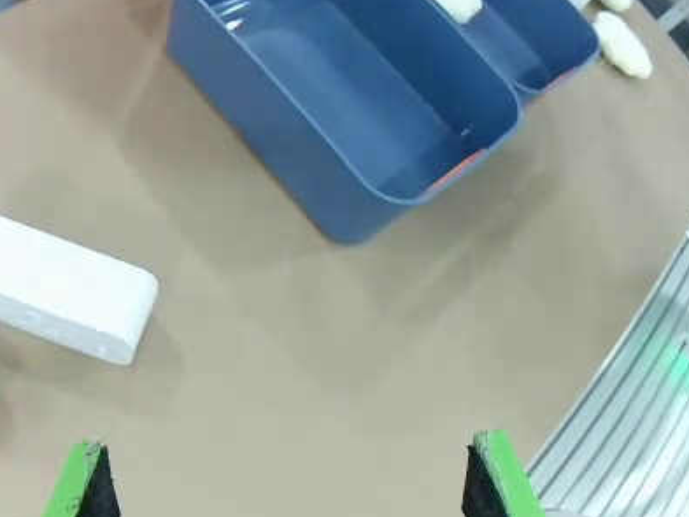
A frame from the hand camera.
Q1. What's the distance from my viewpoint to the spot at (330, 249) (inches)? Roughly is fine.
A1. 20 in

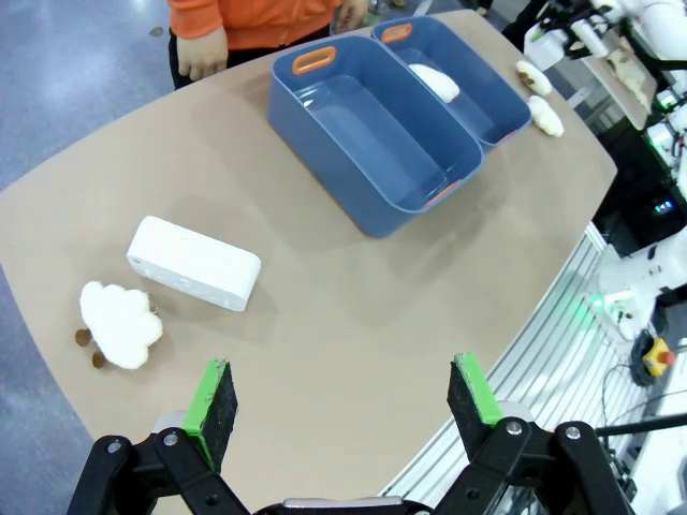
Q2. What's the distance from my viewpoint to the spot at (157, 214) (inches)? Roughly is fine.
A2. 17 in

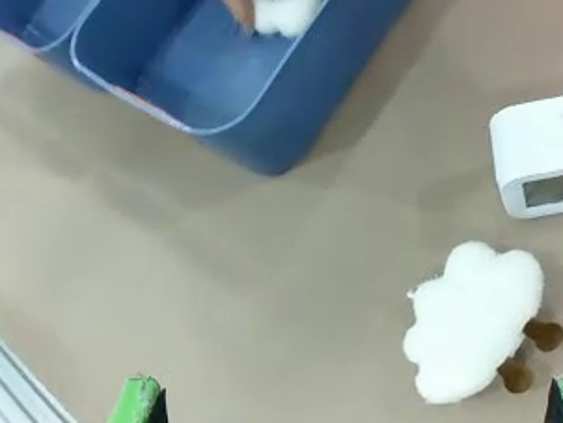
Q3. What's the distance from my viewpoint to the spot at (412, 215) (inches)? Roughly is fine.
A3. 18 in

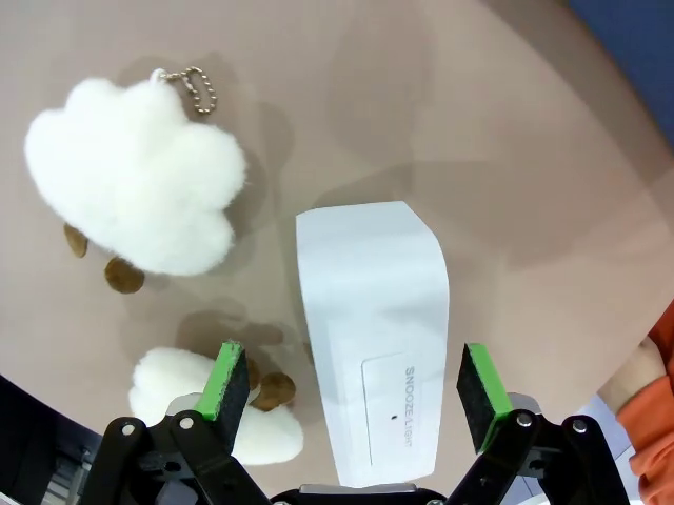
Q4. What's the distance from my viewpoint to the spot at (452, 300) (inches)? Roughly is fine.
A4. 8 in

